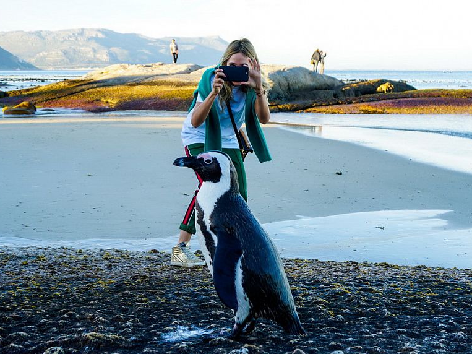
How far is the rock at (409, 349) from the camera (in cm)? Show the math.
Opposite edges: (400, 350), (417, 348)
Physical size ≈ 8.7 cm
Size in the image = sqrt((417 - 400)^2 + (350 - 348)^2) = 17 px
Focal length ≈ 520 px
Depth = focal length * physical size / size in the image = 520 * 8.7 / 17 = 266.1 cm
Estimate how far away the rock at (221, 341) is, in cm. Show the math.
Opposite edges: (205, 342), (234, 340)
Physical size ≈ 15.1 cm
Size in the image = sqrt((234 - 205)^2 + (342 - 340)^2) = 29 px
Depth = focal length * physical size / size in the image = 520 * 15.1 / 29 = 270.8 cm
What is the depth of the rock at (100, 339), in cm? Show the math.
Opposite edges: (80, 337), (125, 341)
Physical size ≈ 24.1 cm
Size in the image = sqrt((125 - 80)^2 + (341 - 337)^2) = 45 px
Depth = focal length * physical size / size in the image = 520 * 24.1 / 45 = 278.5 cm
